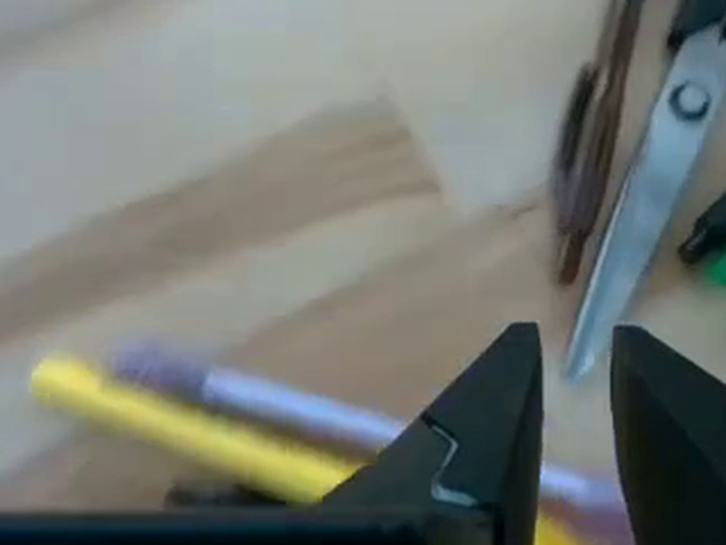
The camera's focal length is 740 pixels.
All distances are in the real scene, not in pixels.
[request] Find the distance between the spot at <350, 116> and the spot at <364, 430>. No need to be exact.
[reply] Approx. 8 cm.
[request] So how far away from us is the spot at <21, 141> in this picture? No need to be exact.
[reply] Approx. 21 cm.
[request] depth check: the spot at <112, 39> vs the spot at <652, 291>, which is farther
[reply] The spot at <112, 39>.
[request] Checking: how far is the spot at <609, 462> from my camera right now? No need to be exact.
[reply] Approx. 18 cm.
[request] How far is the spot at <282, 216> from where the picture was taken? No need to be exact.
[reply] Approx. 20 cm.
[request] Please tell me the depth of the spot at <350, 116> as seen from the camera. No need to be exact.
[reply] Approx. 20 cm.
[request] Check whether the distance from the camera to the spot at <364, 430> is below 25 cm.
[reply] Yep.
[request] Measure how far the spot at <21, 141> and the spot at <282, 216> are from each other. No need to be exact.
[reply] Approx. 7 cm.
